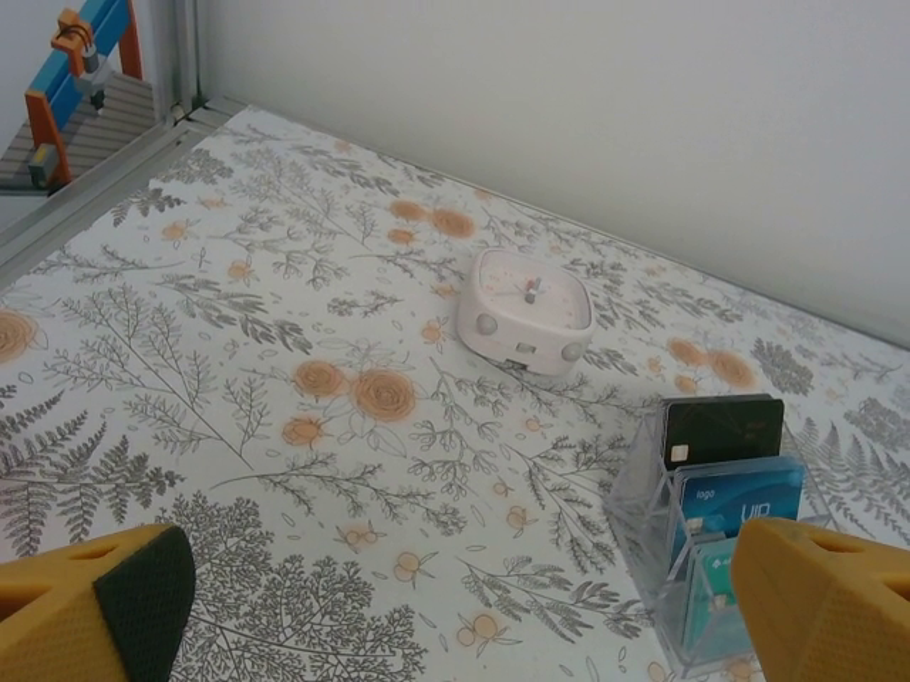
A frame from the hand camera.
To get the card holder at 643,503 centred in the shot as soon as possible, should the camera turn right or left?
Right
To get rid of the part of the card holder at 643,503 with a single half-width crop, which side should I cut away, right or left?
Right
